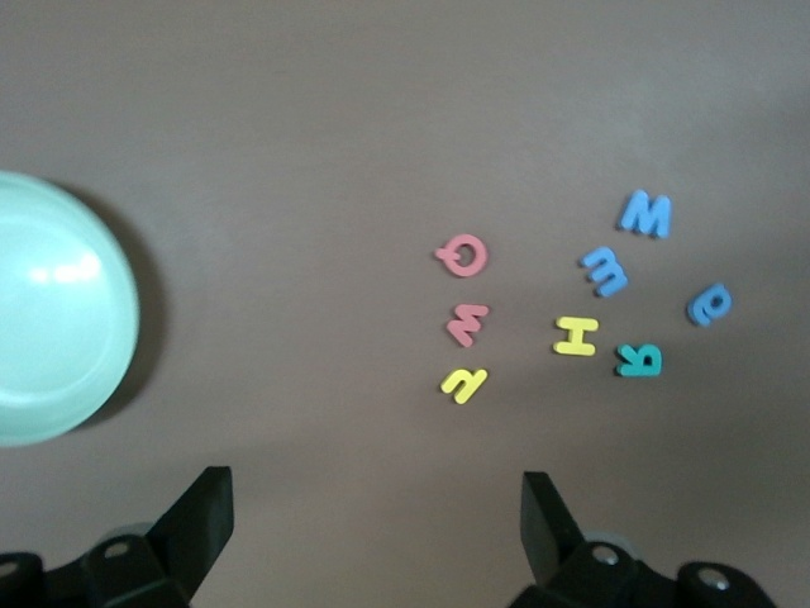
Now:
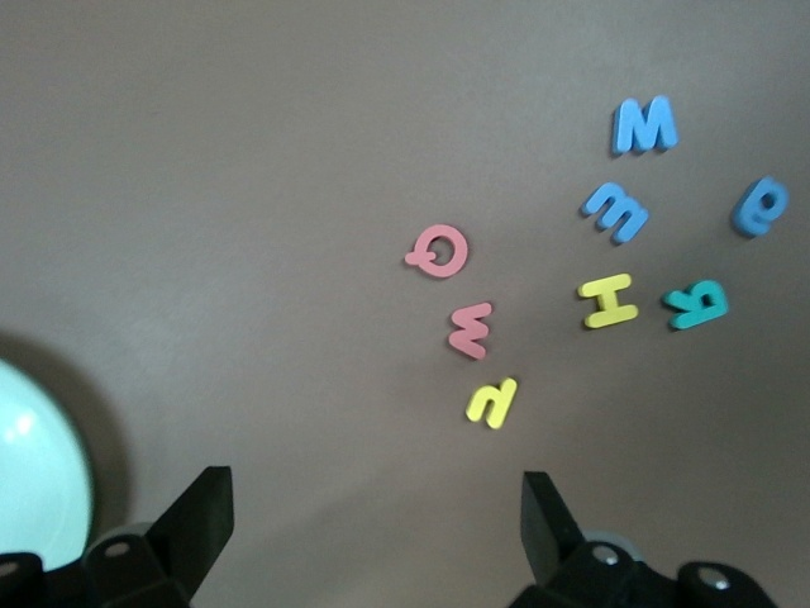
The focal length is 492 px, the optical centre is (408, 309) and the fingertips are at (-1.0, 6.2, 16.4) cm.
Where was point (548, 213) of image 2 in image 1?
[554, 254]
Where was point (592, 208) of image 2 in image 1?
[588, 262]
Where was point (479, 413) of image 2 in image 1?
[451, 388]
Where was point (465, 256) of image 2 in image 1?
[481, 265]
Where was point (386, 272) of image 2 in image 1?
[417, 258]
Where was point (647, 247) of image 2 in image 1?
[618, 305]
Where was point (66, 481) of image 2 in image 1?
[112, 331]
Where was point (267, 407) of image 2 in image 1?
[288, 330]
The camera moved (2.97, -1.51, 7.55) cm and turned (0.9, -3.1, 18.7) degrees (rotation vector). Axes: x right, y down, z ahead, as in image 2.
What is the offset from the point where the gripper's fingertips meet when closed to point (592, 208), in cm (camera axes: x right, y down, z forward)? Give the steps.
In image 1: (588, 262)
Lens distortion: small
Corrected for the turn = (588, 262) rotated by (-0.9, 3.1, -18.7) degrees = (594, 208)
Shift in x = 594 - 592 = 2 px, too small to triangulate
Estimated depth ~ 30.7 cm
Right of the camera = (x - centre x) * depth / focal length = (592 - 408) * 30.7 / 492 = 11.5 cm
Down from the camera = (y - centre y) * depth / focal length = (208 - 309) * 30.7 / 492 = -6.3 cm
Offset = (right, down, depth) - fingertips = (11.5, -6.3, 30.7) - (-1.0, 6.2, 16.4) = (12.5, -12.5, 14.3) cm
Is that point where the fingertips would close? no
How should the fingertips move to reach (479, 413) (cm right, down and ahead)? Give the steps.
In image 1: (451, 388)
Lens distortion: small
Corrected for the turn = (451, 388) rotated by (-0.9, 3.1, -18.7) degrees = (502, 374)
Shift in y = 374 - 413 = -39 px
Pixels from centre = 374 - 309 = 65 px
Depth = (focal length * move down - pixels from centre * move ahead) / shift = (492 * (-1.51) - 65 * 7.55) / (-39) = (-742.92 - 490.75) / (-39) = -1233.67 / (-39) = 31.6 cm
Right of the camera = (x - centre x) * depth / focal length = (479 - 408) * 31.6 / 492 = 4.6 cm
Down from the camera = (y - centre y) * depth / focal length = (413 - 309) * 31.6 / 492 = 6.7 cm
Offset = (right, down, depth) - fingertips = (4.6, 6.7, 31.6) - (-1.0, 6.2, 16.4) = (5.6, 0.5, 15.2) cm
Is that point where the fingertips would close? no
